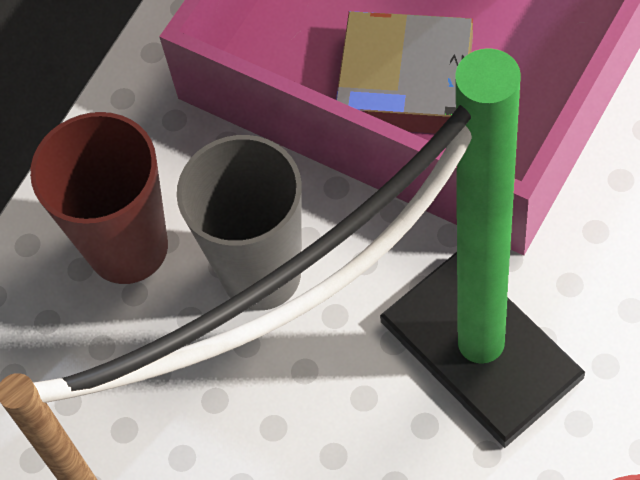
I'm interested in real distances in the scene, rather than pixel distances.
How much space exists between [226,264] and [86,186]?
125 millimetres

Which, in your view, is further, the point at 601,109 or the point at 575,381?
the point at 601,109

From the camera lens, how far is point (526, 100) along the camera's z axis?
103.7 centimetres

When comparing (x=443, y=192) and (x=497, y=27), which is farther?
(x=497, y=27)

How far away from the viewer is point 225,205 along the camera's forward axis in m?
0.962

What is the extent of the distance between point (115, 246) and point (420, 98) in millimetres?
223

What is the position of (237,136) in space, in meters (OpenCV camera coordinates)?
(-0.048, -0.060, 0.914)

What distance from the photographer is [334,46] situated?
1.069 meters

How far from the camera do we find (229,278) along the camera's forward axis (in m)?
0.940

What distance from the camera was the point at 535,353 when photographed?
94.3cm

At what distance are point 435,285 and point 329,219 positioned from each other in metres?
0.089

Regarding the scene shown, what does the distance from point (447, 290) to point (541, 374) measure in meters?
0.079

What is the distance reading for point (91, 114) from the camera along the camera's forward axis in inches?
36.89

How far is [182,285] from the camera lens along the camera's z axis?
1000 mm

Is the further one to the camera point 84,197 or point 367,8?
point 367,8

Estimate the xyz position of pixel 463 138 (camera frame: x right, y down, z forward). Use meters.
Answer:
(0.065, -0.046, 0.708)

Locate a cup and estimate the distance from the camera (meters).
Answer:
[244, 207], 0.972 meters

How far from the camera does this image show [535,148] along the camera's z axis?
1.021m
